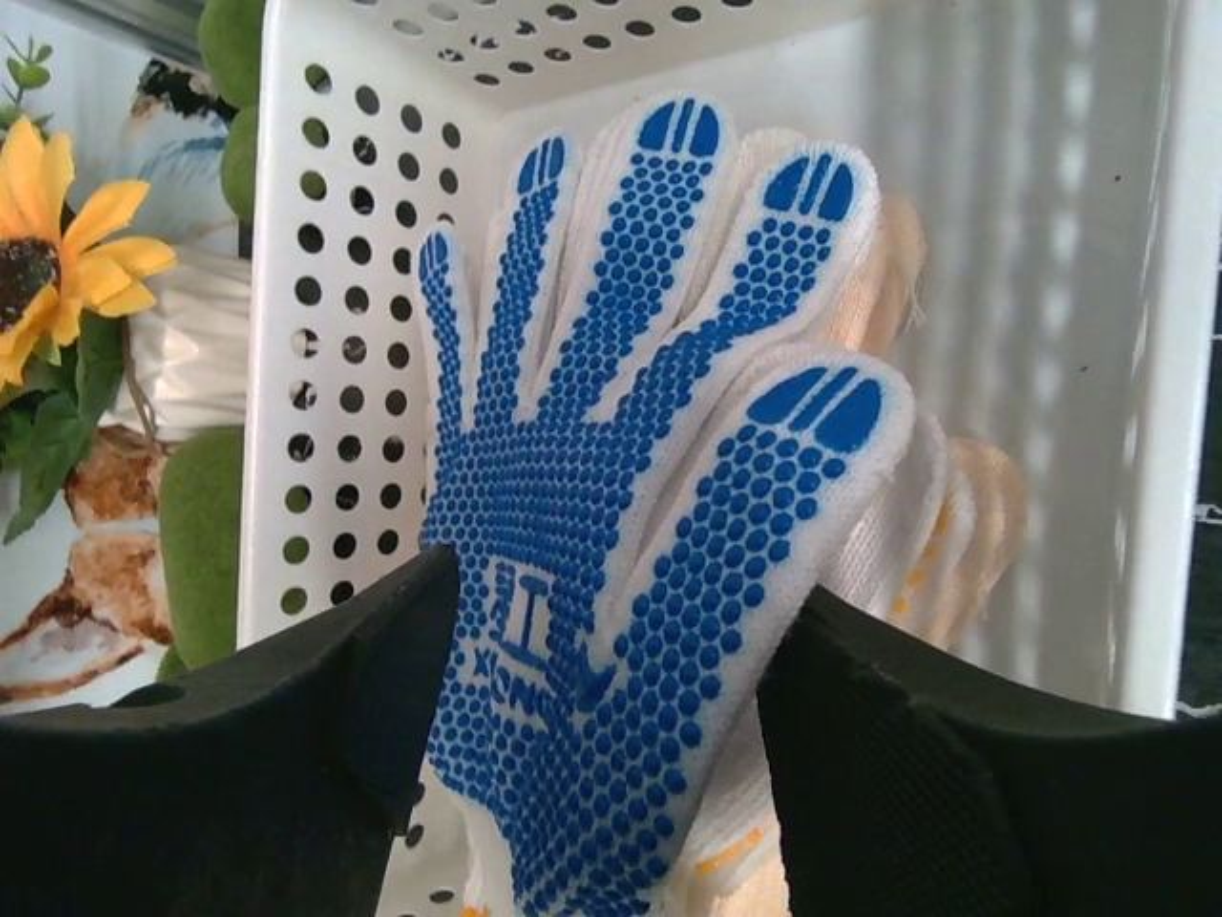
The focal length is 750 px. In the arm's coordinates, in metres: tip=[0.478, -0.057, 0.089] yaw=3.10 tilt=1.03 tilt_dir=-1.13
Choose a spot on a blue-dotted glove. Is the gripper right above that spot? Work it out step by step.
Blue-dotted glove: at (634, 530)
Where the gripper would land: (599, 565)
Offset right in the picture ≈ 0.018 m
Offset up in the picture ≈ 0.009 m
Picture right, in the arm's axes = (cos(yaw), sin(yaw)) = (cos(3.10), sin(3.10)) = (-0.999, 0.042)
Picture up, in the arm's axes = (-sin(yaw), cos(yaw)) = (-0.042, -0.999)
Move = offset right · picture right + offset up · picture up = 0.018 · (-0.999, 0.042) + 0.009 · (-0.042, -0.999) = (-0.018, -0.008) m
New position = tip + move = (0.478, -0.057) + (-0.018, -0.008) = (0.460, -0.065) m
Length of the move = √((-0.018)² + (-0.008)²) = 0.01970 m
Lined up (within 0.02 m)? 0.01970 < 0.02, so yes
